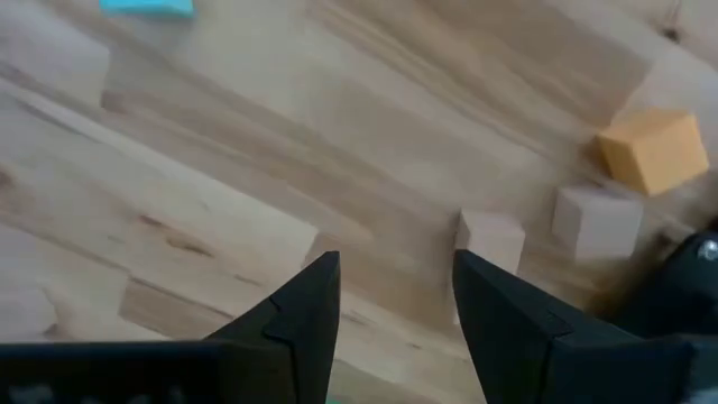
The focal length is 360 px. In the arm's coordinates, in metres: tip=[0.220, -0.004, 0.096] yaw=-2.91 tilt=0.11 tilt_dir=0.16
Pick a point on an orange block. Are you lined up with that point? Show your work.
Orange block: pixel (654, 148)
Going straight down, the gripper lands at: (403, 170)
Offset right in the image ≈ 0.119 m
Offset up in the image ≈ 0.020 m
Image right, in the arm's axes = (cos(yaw), sin(yaw)) = (cos(-2.91), sin(-2.91)) = (-0.973, -0.230)
Image up, in the arm's axes = (-sin(yaw), cos(yaw)) = (0.230, -0.973)
Move = offset right × image right + offset up × image up = 0.119 × (-0.973, -0.230) + 0.020 × (0.230, -0.973) = (-0.111, -0.047) m
Goal = tip + move = (0.220, -0.004) + (-0.111, -0.047) = (0.109, -0.051) m
Length of the move = √((-0.111)² + (-0.047)²) = 0.121 m
Lined up (within 0.02 m)? 0.121 ≥ 0.02, so no
